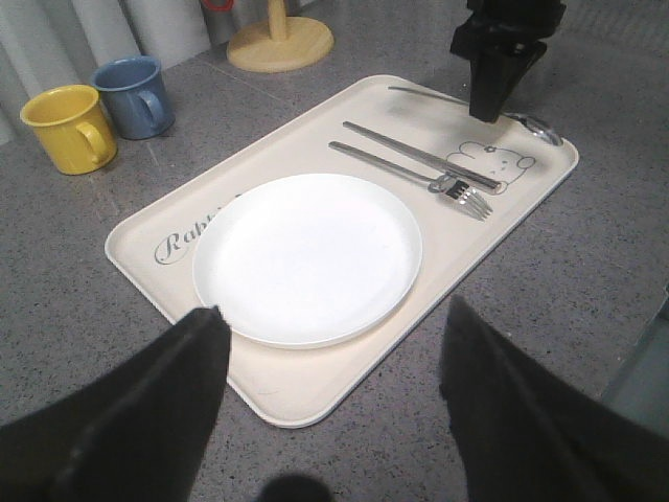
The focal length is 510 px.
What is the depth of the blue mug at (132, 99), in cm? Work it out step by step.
Real size ≈ 9.1 cm
Opposite edges: (121, 59), (143, 138)
Size in pixels = √((143 - 121)² + (138 - 59)²) = 82 px
Depth = focal length · real size / size in pixels = 510 · 9.1 / 82 = 56.6 cm
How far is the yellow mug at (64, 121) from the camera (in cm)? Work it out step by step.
Real size ≈ 9.3 cm
Opposite edges: (53, 89), (83, 173)
Size in pixels = √((83 - 53)² + (173 - 89)²) = 89 px
Depth = focal length · real size / size in pixels = 510 · 9.3 / 89 = 53.3 cm
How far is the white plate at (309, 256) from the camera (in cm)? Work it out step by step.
Real size ≈ 18.4 cm
Opposite edges: (193, 260), (420, 260)
Size in pixels = 420 - 193 = 227 px
Depth = focal length · real size / size in pixels = 510 · 18.4 / 227 = 41.3 cm
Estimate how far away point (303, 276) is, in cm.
41.1
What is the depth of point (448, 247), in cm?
42.5
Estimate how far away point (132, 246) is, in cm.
45.9
